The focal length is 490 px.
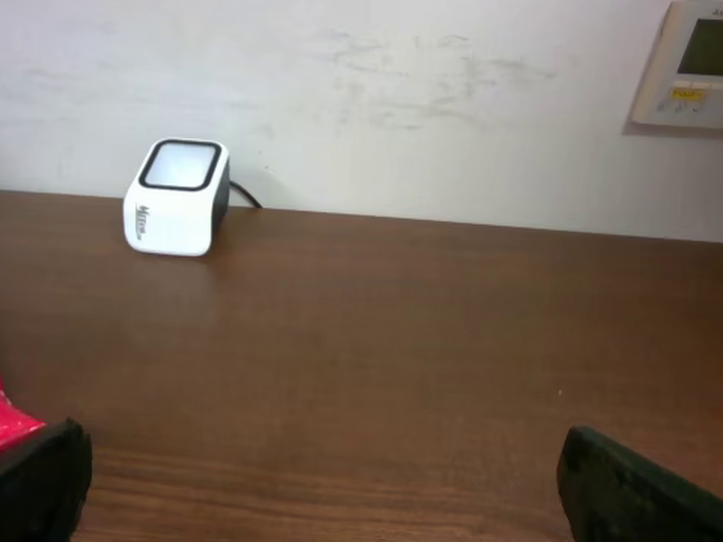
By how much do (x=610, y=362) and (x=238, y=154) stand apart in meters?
0.460

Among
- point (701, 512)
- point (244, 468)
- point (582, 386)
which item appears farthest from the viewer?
point (582, 386)

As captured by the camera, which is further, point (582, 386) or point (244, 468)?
point (582, 386)

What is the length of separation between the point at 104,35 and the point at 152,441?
470 millimetres

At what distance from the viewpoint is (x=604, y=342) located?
1.441 ft

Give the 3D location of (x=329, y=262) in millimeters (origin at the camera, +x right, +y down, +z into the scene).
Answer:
(-35, -9, 514)

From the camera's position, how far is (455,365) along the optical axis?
1.278ft

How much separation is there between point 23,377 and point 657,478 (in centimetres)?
37.6

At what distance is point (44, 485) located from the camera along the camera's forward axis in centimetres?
7.6

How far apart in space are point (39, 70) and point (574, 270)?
0.655 metres

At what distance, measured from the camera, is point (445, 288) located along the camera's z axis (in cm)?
49.3

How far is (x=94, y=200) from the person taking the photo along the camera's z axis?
0.598 m

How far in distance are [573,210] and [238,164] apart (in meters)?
0.438

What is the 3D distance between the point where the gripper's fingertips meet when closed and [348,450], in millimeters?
222

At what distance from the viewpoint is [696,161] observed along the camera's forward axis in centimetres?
63.7

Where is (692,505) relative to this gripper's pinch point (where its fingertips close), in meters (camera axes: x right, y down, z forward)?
(0.051, -0.004, -0.028)

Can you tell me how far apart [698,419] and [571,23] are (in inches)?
16.53

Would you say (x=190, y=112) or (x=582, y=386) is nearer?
(x=582, y=386)

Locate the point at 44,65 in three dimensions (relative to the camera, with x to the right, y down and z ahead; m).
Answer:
(-0.370, -0.241, 0.538)

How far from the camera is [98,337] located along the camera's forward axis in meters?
0.368

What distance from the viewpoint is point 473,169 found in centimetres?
62.8

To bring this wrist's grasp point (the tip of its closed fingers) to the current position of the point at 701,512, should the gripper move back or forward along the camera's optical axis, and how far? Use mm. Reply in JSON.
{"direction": "back", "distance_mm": 29}

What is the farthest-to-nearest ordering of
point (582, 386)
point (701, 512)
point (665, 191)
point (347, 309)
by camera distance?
point (665, 191)
point (347, 309)
point (582, 386)
point (701, 512)

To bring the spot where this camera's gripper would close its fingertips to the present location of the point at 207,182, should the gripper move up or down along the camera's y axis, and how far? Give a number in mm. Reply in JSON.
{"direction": "up", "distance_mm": 125}

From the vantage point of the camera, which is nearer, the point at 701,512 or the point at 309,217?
the point at 701,512

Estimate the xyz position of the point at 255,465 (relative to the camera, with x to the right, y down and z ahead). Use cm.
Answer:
(-6.3, 11.6, 28.5)

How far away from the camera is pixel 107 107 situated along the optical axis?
22.23 inches
